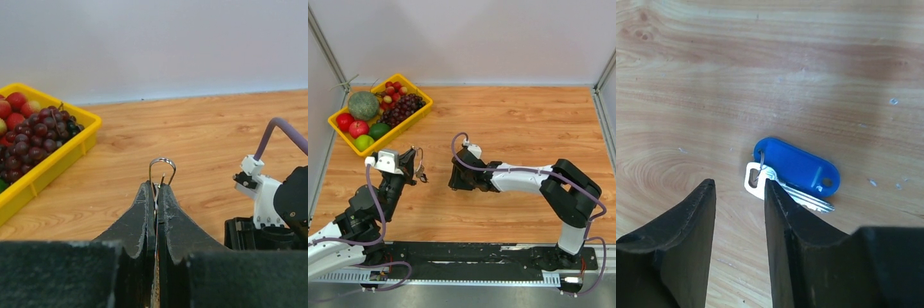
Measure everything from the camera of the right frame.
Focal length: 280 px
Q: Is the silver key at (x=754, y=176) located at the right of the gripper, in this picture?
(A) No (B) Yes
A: B
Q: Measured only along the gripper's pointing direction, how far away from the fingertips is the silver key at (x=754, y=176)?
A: 12 millimetres
